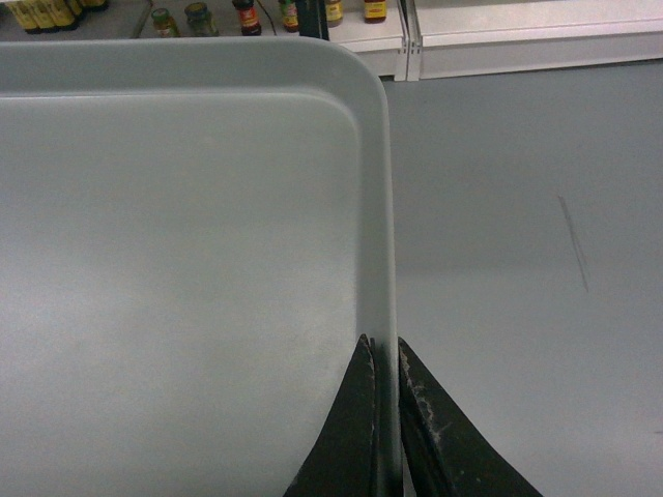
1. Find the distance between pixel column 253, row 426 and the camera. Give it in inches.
Pixel column 253, row 426 sits about 3.8 inches away.
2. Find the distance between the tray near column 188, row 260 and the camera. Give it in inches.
The tray near column 188, row 260 sits about 4.7 inches away.
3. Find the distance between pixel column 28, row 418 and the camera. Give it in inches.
Pixel column 28, row 418 sits about 3.9 inches away.
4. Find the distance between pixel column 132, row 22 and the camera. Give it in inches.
Pixel column 132, row 22 sits about 57.9 inches away.
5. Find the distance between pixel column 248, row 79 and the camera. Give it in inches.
Pixel column 248, row 79 sits about 5.7 inches away.
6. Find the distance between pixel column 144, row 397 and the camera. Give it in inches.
Pixel column 144, row 397 sits about 4.0 inches away.
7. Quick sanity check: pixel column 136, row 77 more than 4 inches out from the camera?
yes
